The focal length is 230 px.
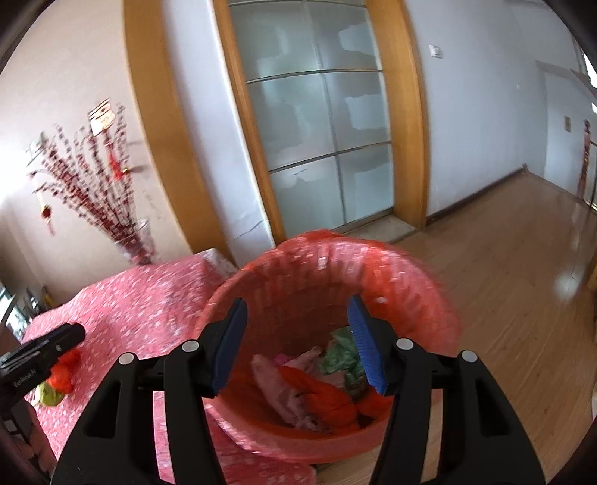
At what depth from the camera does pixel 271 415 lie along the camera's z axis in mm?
230

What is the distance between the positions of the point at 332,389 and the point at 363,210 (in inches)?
56.73

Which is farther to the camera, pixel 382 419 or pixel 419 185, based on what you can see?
pixel 419 185

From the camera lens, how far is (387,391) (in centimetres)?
6.1

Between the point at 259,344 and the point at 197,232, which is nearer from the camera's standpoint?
the point at 259,344

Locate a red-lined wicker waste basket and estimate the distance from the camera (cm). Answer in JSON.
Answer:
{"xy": [422, 295], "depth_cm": 23.7}

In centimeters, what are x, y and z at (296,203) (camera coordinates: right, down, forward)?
(-0.7, -23.8, 136.8)

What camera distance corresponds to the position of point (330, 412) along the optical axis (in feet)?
0.76

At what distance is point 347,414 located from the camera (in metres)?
0.23

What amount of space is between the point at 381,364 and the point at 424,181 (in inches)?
57.83

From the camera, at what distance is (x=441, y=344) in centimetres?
16.4

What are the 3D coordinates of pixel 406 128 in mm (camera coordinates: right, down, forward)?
(664, -705, 1177)

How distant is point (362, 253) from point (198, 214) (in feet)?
2.45

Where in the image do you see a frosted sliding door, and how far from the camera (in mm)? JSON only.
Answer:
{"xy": [317, 123], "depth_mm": 1178}

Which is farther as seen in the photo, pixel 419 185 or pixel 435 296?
pixel 419 185

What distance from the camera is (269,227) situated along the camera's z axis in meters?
1.02

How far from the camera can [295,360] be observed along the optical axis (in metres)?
0.37

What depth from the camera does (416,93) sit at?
3.149ft

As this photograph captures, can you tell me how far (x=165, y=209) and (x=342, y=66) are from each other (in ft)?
4.02
